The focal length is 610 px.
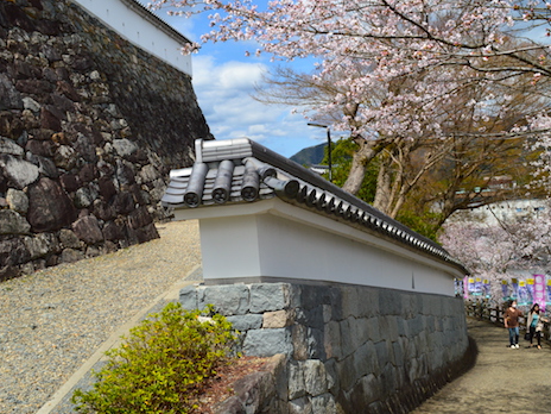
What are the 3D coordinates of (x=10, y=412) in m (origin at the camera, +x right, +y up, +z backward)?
(-2.16, -1.67, -4.98)

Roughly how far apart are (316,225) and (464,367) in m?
10.3

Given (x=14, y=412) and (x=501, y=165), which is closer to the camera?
(x=14, y=412)

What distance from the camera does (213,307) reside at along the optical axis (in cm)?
519

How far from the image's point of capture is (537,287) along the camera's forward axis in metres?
20.5

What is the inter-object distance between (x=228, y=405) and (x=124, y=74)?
1430cm

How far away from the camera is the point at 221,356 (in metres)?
4.90

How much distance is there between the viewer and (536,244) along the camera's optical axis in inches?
972

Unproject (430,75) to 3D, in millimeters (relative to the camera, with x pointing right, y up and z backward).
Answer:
(2589, 2191, -10299)

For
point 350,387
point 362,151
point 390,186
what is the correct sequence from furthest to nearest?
point 390,186
point 362,151
point 350,387

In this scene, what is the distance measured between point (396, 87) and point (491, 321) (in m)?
20.5

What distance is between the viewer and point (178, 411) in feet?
12.9

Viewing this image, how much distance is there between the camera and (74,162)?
1152 centimetres

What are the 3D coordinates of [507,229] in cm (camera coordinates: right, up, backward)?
(1028, -97, -2719)

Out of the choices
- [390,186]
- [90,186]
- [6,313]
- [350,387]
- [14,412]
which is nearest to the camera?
[14,412]

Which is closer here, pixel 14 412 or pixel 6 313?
pixel 14 412

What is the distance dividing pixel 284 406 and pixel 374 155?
10.5 metres

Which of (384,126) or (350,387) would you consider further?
(384,126)

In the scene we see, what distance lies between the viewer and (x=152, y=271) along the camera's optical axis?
9.80 metres

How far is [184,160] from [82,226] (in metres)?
8.38

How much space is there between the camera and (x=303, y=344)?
531cm

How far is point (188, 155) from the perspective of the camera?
19639mm

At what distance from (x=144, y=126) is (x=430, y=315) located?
31.6 feet
